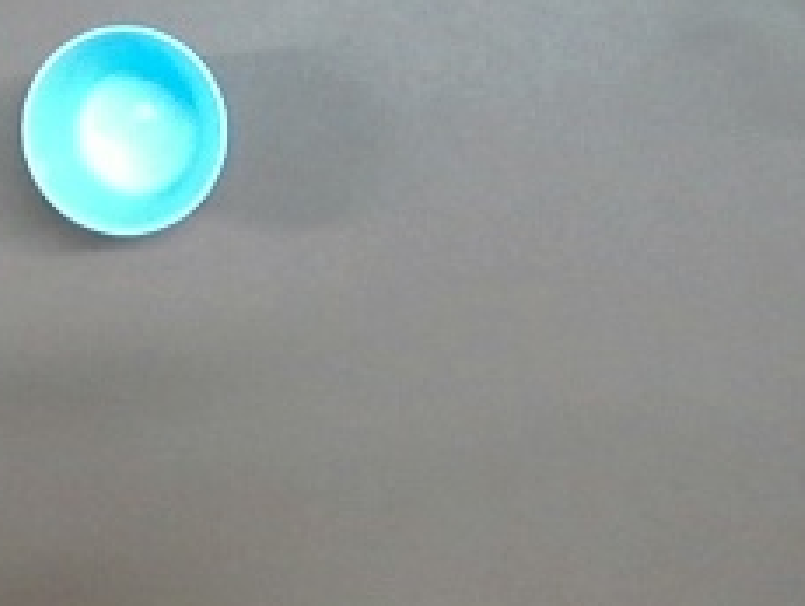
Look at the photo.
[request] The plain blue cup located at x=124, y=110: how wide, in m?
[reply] 0.082 m
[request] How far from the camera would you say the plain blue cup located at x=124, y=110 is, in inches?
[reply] 22.5 in
